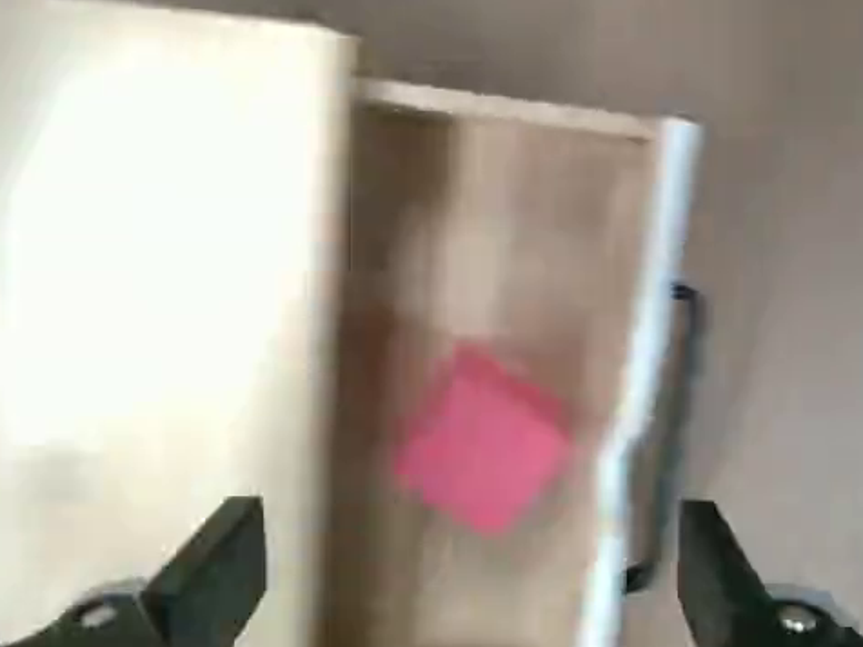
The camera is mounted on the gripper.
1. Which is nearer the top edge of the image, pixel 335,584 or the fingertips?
the fingertips
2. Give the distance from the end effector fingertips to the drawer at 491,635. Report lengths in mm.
371
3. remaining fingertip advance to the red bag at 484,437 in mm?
169
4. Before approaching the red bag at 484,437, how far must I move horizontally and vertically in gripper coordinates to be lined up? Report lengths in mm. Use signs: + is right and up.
-8, -44
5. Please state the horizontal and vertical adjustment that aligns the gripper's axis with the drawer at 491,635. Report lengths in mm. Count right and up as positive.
-12, -228
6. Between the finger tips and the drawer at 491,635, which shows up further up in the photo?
the finger tips
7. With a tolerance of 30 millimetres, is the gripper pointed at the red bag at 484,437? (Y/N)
N
